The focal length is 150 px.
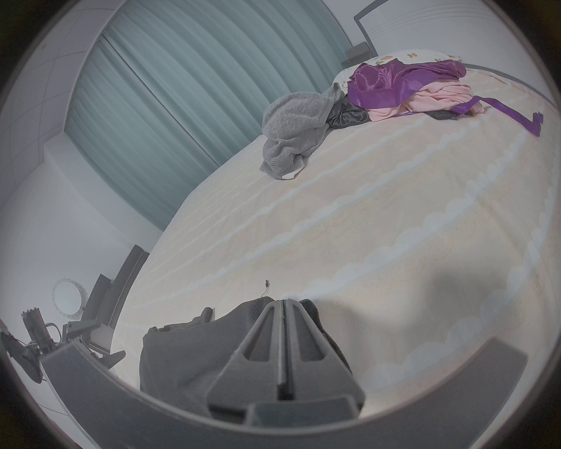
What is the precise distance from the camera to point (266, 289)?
14.8 cm

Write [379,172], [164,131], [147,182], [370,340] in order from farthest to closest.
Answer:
[147,182] > [164,131] > [379,172] > [370,340]

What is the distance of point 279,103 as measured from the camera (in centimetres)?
29.7

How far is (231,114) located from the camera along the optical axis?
1152 millimetres

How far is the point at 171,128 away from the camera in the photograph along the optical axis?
3.804 feet

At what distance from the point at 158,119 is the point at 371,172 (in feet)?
6.216

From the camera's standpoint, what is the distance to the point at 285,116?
0.276m

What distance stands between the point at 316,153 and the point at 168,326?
40.8 cm

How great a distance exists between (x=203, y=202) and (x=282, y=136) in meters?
0.481

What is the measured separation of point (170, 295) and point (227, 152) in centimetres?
147.3

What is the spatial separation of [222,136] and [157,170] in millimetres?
934

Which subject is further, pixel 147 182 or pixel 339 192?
pixel 147 182

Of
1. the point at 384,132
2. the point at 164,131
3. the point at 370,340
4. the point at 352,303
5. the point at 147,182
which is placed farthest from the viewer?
the point at 147,182

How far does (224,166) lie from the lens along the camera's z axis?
3.267ft

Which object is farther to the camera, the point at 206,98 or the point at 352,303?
the point at 206,98

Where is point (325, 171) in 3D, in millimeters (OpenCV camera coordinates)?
(69, -82, 221)

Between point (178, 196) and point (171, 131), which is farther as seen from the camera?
point (178, 196)

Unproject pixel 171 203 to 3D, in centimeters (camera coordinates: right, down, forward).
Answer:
(-148.5, -28.4, 178.8)

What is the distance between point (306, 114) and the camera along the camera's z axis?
28.4 cm

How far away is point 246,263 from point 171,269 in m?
0.319

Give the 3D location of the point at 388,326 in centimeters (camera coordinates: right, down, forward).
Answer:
(6.9, 6.5, 7.2)

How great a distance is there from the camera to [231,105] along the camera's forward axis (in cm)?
109.9

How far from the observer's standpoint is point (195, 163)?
4.769ft
